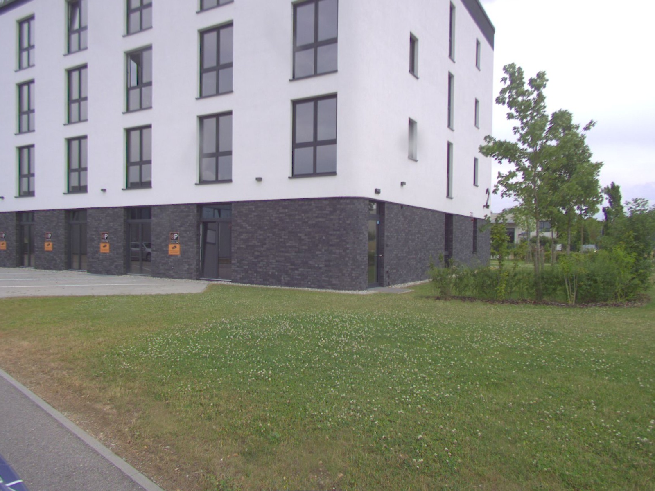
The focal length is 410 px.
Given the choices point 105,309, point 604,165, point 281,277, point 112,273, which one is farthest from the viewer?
point 112,273

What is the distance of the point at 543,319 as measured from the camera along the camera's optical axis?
25.5 feet

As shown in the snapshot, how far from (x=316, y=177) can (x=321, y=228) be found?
1.60 metres

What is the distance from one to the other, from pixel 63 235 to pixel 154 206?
614 centimetres

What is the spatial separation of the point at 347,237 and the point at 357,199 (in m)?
1.22

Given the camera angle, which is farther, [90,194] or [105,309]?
[90,194]

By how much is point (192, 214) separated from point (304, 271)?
5.22m

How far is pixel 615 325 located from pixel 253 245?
10.3 metres

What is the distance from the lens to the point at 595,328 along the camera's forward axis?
6.88 m

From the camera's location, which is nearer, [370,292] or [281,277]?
[370,292]

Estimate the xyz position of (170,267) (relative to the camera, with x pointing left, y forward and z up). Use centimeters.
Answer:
(624, 1586, -86)

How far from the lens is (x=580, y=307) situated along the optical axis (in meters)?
9.26

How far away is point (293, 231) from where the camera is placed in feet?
44.4

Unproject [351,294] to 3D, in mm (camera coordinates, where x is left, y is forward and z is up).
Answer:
(-683, 11943, -1397)

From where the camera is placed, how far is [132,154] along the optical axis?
56.9 ft

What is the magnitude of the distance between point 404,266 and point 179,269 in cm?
860

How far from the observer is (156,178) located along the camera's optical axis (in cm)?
1615

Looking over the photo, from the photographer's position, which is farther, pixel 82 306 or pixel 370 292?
pixel 370 292

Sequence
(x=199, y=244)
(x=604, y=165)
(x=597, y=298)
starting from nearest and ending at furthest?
(x=597, y=298)
(x=604, y=165)
(x=199, y=244)

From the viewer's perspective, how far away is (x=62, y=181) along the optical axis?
18.7 metres

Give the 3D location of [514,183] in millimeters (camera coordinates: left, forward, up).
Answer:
(-4670, 10524, 1504)

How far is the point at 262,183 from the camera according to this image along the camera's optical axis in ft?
46.1

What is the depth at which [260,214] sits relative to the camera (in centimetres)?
1408
